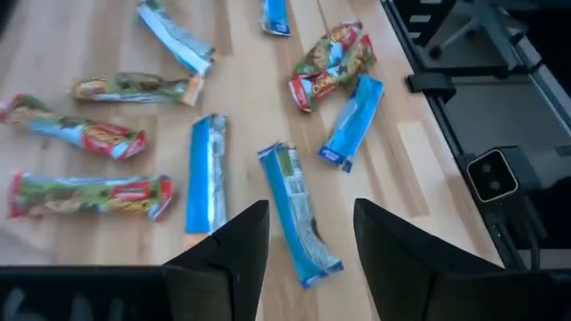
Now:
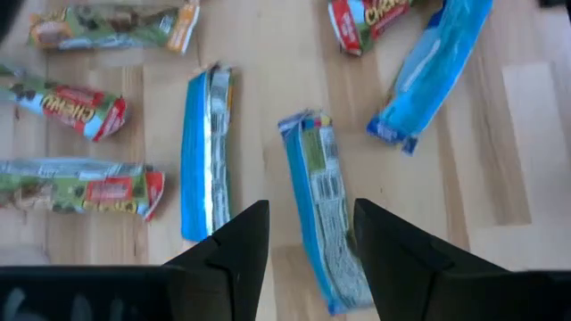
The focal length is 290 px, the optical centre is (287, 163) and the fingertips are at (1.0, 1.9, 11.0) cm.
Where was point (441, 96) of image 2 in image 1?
[361, 133]
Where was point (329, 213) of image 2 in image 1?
[298, 203]
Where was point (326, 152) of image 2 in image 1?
[294, 164]
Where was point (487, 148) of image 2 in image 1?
[396, 169]
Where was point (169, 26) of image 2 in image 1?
[182, 89]
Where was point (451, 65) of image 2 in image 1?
[365, 116]
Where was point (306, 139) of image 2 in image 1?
[280, 156]
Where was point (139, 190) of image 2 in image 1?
[154, 193]
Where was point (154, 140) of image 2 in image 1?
[163, 164]
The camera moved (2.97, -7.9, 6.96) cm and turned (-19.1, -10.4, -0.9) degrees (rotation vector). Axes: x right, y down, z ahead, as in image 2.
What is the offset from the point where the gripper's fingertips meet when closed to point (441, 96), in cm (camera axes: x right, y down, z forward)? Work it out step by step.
In image 1: (361, 133)
Lens distortion: small
Corrected for the turn = (361, 133) rotated by (19.1, 10.4, 0.9) degrees = (433, 23)
Parallax in y = 23 - 96 = -73 px
Pixels from centre = 23 - 163 = -140 px
Depth = (focal length * move down - pixels from centre * move ahead) / parallax = (290 * (-7.9) - (-140) * 6.96) / (-73) = (-2291 - (-974.4)) / (-73) = -1316.6 / (-73) = 18.0 cm
Right of the camera = (x - centre x) * depth / focal length = (441 - 287) * 18.0 / 290 = 9.6 cm
Down from the camera = (y - centre y) * depth / focal length = (96 - 163) * 18.0 / 290 = -4.2 cm
Offset = (right, down, depth) - fingertips = (9.6, -4.2, 18.0) - (1.0, 1.9, 11.0) = (8.6, -6.1, 7.0) cm
Is that point where the fingertips would close? no
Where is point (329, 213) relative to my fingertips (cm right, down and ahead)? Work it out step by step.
In image 1: (298, 203)
Lens distortion: small
Corrected for the turn = (298, 203) rotated by (19.1, 10.4, 0.9) degrees = (353, 105)
Parallax in y = 105 - 213 = -108 px
Pixels from centre = 105 - 163 = -58 px
Depth = (focal length * move down - pixels from centre * move ahead) / parallax = (290 * (-7.9) - (-58) * 6.96) / (-108) = (-2291 - (-403.68)) / (-108) = -1887.32 / (-108) = 17.5 cm
Right of the camera = (x - centre x) * depth / focal length = (329 - 287) * 17.5 / 290 = 2.5 cm
Down from the camera = (y - centre y) * depth / focal length = (213 - 163) * 17.5 / 290 = 3.0 cm
Offset = (right, down, depth) - fingertips = (2.5, 3.0, 17.5) - (1.0, 1.9, 11.0) = (1.5, 1.1, 6.5) cm
Is that point where the fingertips would close? no
